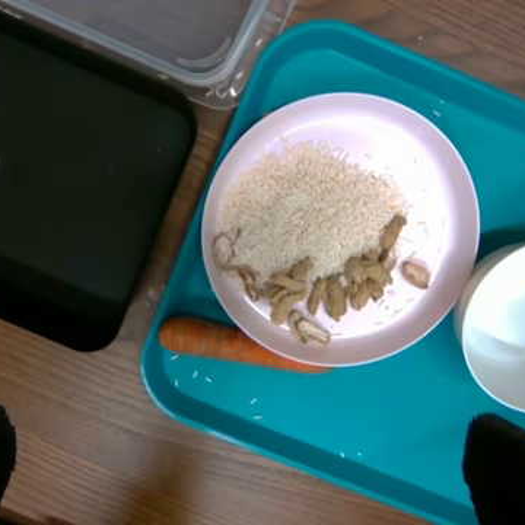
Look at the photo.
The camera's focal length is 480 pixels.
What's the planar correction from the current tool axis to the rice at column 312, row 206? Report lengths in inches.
Right by 1.9 inches, down by 1.4 inches.
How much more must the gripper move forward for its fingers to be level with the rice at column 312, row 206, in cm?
24.1 centimetres.
